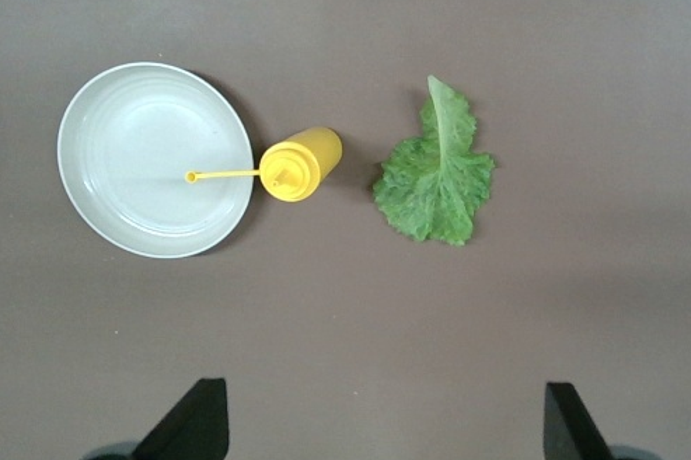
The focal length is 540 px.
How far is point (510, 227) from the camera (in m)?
0.57
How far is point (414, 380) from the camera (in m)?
0.61
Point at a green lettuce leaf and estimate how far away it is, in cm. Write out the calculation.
Pixel: (435, 174)
Endpoints: (408, 235), (472, 114)
Size in the image = sqrt((472 - 408)^2 + (235 - 114)^2) = 137 px
Actual size ≈ 14.1 cm
Depth = focal length * actual size / size in the image = 540 * 14.1 / 137 = 55.6 cm
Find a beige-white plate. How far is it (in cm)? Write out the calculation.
Pixel: (145, 160)
Endpoints: (155, 63), (155, 257)
Size in the image = 257 - 63 = 194 px
Actual size ≈ 19.8 cm
Depth = focal length * actual size / size in the image = 540 * 19.8 / 194 = 55.1 cm
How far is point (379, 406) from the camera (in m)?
0.62
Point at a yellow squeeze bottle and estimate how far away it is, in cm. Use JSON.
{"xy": [299, 163], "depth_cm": 41.1}
